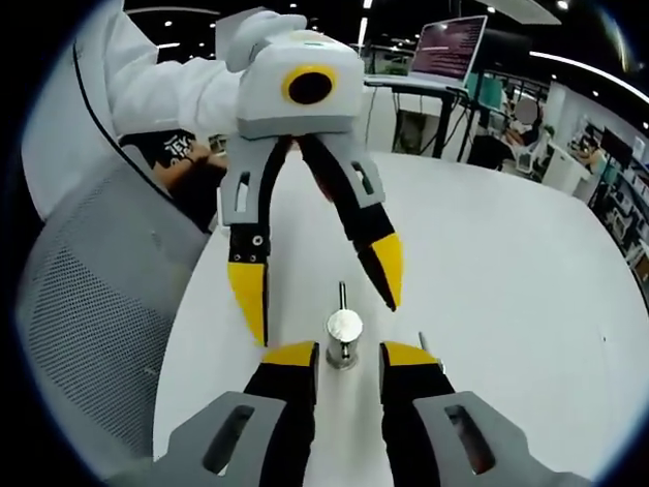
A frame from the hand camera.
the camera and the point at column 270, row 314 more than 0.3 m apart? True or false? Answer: false
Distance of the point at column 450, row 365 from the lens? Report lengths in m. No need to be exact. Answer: 0.14 m
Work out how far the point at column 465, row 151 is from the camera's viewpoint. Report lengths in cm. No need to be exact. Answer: 159 cm
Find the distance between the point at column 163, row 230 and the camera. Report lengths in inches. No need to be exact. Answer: 8 in
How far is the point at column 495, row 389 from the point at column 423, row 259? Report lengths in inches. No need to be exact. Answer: 6 in
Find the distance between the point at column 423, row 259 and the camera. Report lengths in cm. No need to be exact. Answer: 23 cm
